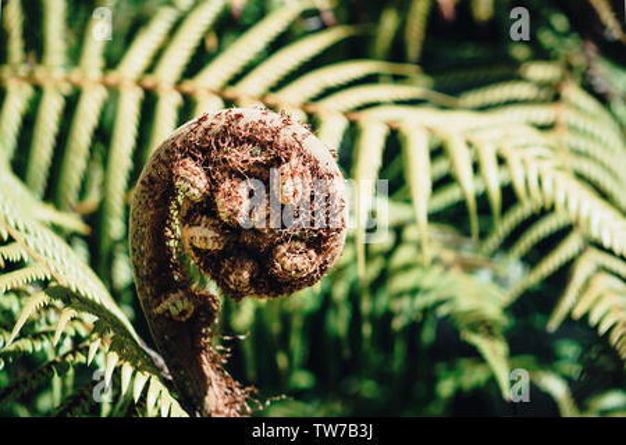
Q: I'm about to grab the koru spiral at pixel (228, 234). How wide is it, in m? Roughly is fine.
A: Around 0.07 meters.
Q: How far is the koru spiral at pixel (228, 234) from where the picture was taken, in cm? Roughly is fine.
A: Around 33 centimeters.
